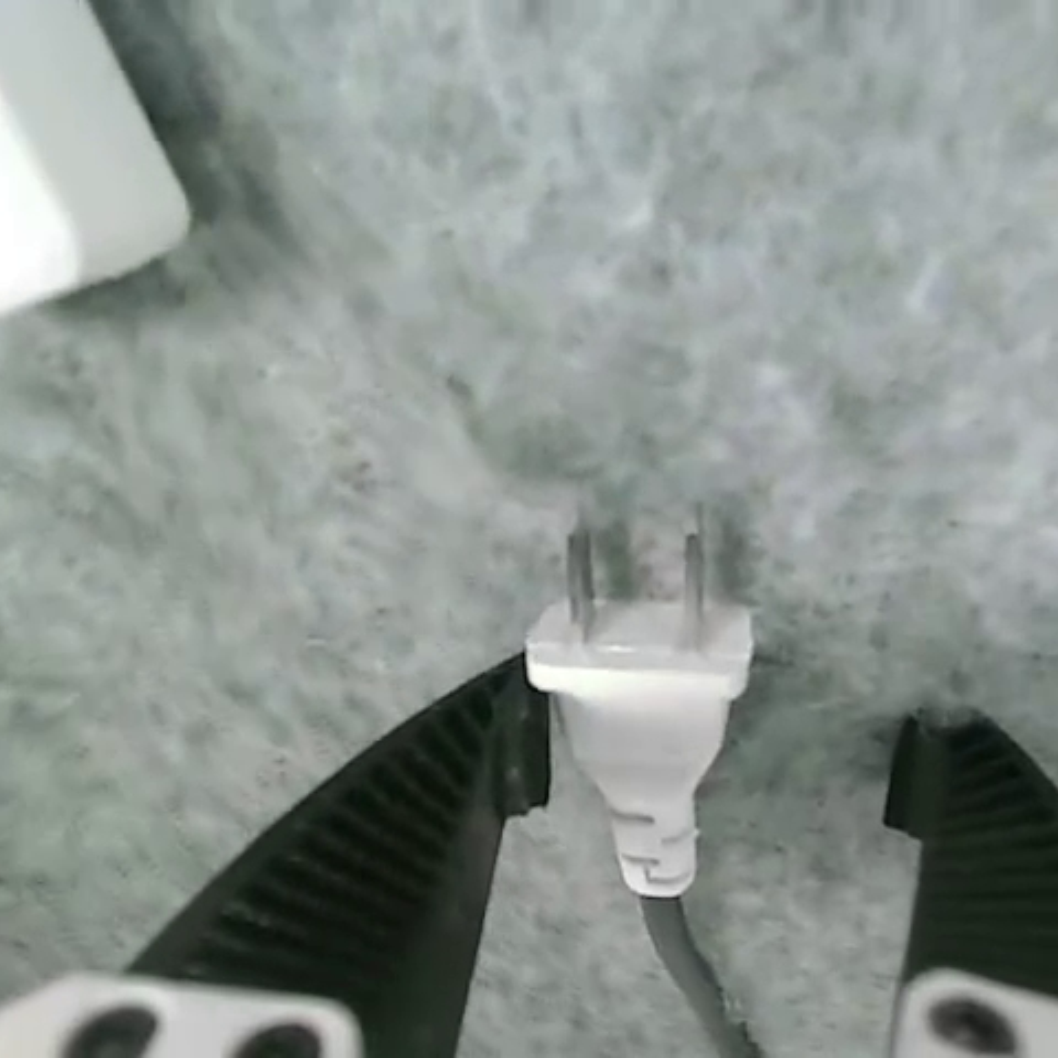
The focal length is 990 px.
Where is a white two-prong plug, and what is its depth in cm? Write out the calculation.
Position in the image: (644, 677)
Edge pixels: (529, 676), (724, 728)
Apparent span = sqrt((724 - 529)**2 + (728 - 676)**2) = 202 px
Actual span ~ 2.1 cm
Depth = focal length * actual span / apparent span = 990 * 2.1 / 202 = 10.3 cm
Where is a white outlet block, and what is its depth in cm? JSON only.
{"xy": [42, 192], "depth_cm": 7.9}
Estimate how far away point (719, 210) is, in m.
0.091
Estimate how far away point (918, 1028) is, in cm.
7.3
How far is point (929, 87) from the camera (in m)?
0.083
